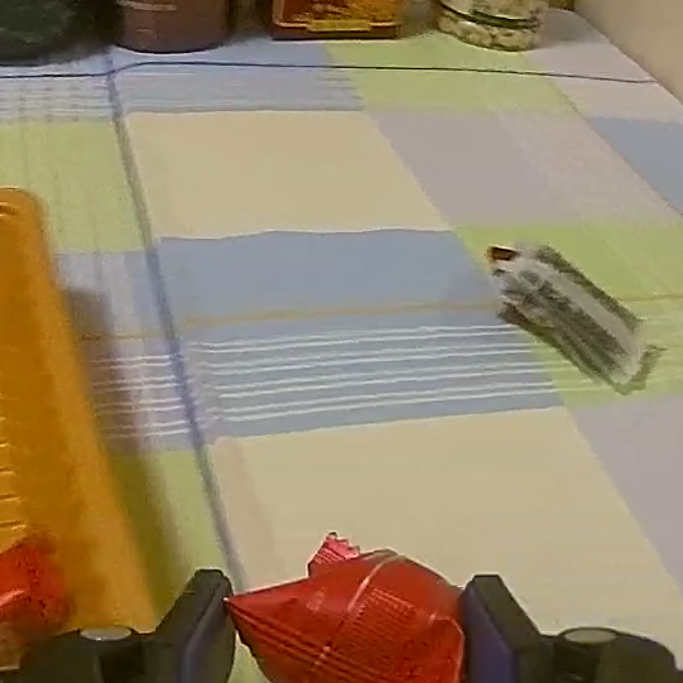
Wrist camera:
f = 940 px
Q: With one ping from a sonar on the camera, would it pick up the echo off the black-and-white snack packet at (573, 314) before the one off the red snack packet at (365, 655)?
A: No
Q: If a caption for this image read 'the red snack packet at (365, 655) is on the right, the black-and-white snack packet at (573, 314) is on the left', would the caption contain an error?
A: Yes
Q: Someone ordered these by distance from the lens, farthest first: the red snack packet at (365, 655), then the black-and-white snack packet at (573, 314). Is that wrong or correct?
A: Wrong
Q: Would pushing the red snack packet at (365, 655) away from the black-and-white snack packet at (573, 314) send it rightward in this image?
A: No
